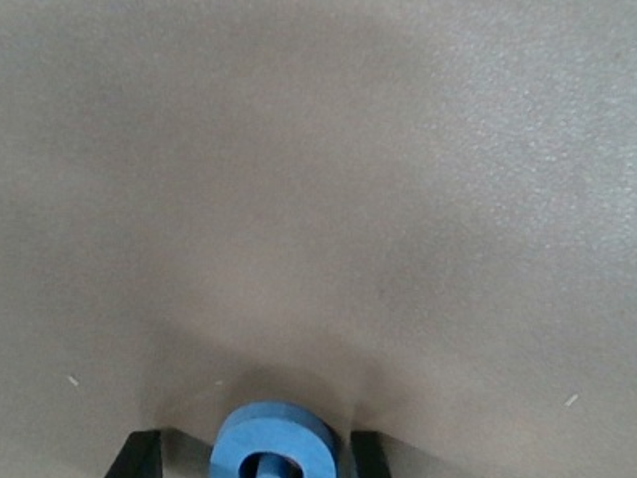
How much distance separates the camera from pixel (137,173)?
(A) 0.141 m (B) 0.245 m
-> (A) 0.141 m
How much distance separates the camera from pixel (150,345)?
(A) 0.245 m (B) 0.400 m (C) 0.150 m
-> (C) 0.150 m
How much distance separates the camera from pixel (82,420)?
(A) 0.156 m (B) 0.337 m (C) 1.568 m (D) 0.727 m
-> (A) 0.156 m
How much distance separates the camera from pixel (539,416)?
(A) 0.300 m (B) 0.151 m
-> (B) 0.151 m
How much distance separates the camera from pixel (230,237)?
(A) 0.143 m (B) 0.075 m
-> (A) 0.143 m
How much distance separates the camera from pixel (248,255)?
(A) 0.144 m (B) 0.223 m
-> (A) 0.144 m
